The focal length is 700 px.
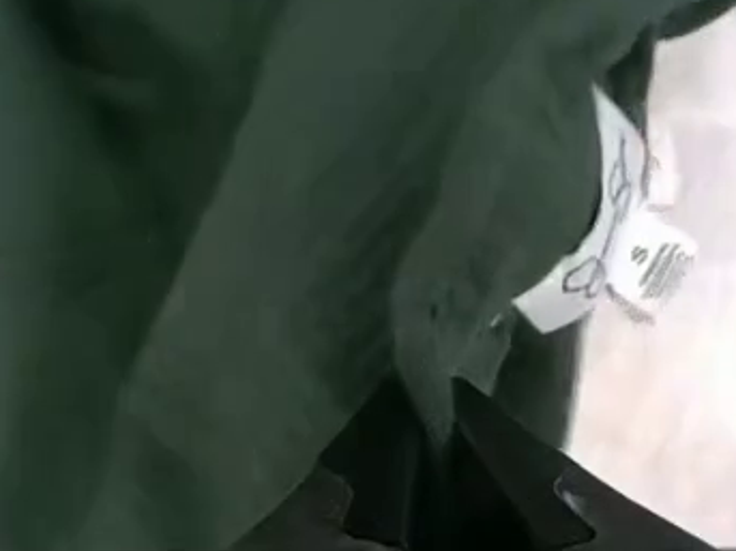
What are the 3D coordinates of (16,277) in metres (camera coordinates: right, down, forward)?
(-0.111, 0.001, 0.218)

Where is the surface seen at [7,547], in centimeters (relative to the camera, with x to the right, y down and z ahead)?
(-11.7, 8.9, 22.1)

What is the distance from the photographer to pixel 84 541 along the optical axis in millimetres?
219

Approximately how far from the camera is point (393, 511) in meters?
0.065

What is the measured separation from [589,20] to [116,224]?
154 millimetres

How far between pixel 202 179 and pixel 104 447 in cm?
9.2

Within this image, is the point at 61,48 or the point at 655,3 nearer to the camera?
the point at 655,3

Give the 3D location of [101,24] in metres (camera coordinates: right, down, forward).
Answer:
(-0.082, -0.077, 0.215)

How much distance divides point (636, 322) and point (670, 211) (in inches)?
1.69

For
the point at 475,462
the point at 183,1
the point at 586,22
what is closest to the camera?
the point at 475,462

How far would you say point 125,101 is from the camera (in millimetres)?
222

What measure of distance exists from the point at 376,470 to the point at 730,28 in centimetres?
24.6

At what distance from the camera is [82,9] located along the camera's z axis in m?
0.213

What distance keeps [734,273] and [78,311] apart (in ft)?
0.767

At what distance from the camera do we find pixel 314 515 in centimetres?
6.4

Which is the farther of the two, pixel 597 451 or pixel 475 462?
pixel 597 451

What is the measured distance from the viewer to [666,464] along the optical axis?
262 millimetres

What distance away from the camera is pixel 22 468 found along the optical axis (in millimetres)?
222

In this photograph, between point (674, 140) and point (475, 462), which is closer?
point (475, 462)

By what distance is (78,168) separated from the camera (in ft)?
0.721

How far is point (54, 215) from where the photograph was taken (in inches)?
8.61

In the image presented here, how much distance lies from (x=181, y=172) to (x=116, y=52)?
0.136 feet

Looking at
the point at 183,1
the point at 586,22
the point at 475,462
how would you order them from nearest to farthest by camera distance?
1. the point at 475,462
2. the point at 586,22
3. the point at 183,1
